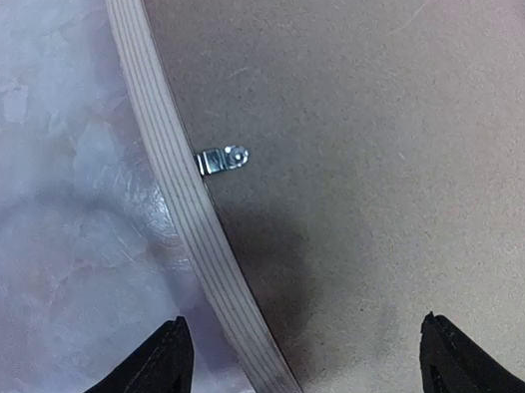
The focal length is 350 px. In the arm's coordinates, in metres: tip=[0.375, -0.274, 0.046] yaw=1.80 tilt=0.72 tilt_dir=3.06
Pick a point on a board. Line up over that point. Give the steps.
Board: at (398, 145)
Where the gripper would land: (285, 320)
Offset right in the image: about 0.049 m
Offset up in the image: about 0.068 m
Image right, in the arm's axes = (cos(yaw), sin(yaw)) = (cos(1.80), sin(1.80)) = (-0.227, 0.974)
Image up, in the arm's axes = (-sin(yaw), cos(yaw)) = (-0.974, -0.227)
Move = offset right * image right + offset up * image up = 0.049 * (-0.227, 0.974) + 0.068 * (-0.974, -0.227) = (-0.077, 0.032) m
Target = tip + move = (0.375, -0.274) + (-0.077, 0.032) = (0.298, -0.242) m
Length of the move = sqrt((-0.077)^2 + 0.032^2) = 0.083 m
Already lined up (within 0.02 m)? 0.083 >= 0.02, so no
